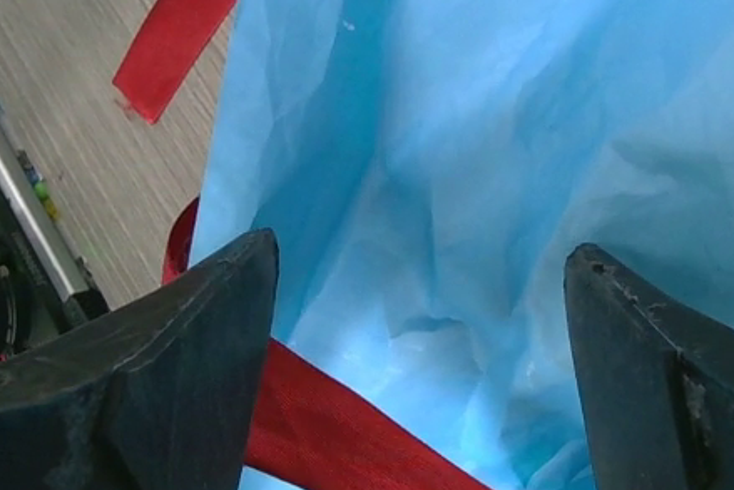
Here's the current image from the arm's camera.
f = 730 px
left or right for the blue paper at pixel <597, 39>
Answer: It's right for the blue paper at pixel <597, 39>.
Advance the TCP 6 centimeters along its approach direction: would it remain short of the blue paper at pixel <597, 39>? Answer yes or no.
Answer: No
